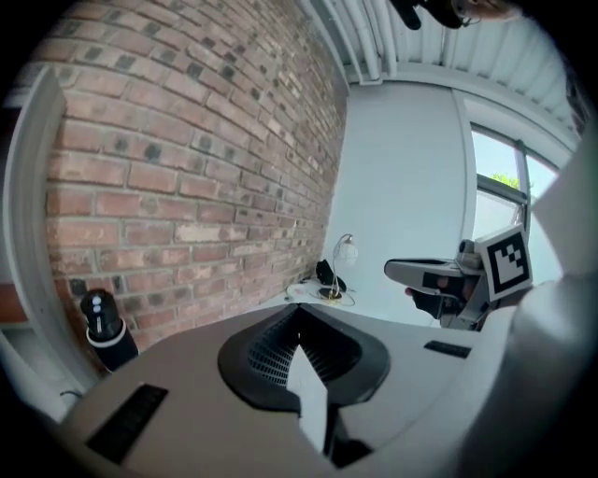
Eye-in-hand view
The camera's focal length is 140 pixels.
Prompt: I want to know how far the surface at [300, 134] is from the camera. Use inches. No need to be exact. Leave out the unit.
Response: 23

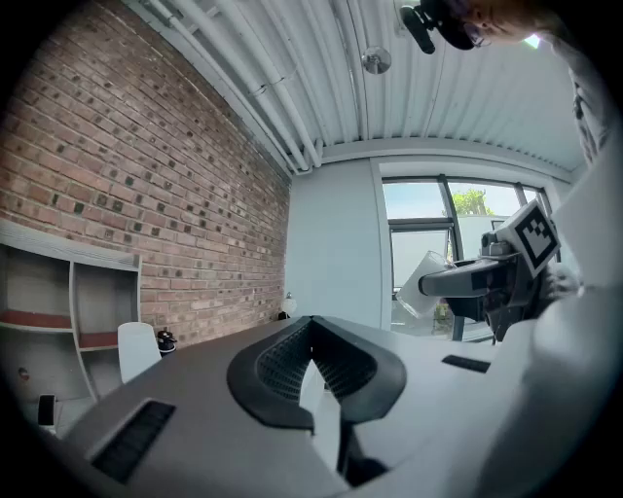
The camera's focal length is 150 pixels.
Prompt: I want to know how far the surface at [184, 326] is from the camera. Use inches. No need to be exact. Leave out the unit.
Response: 23

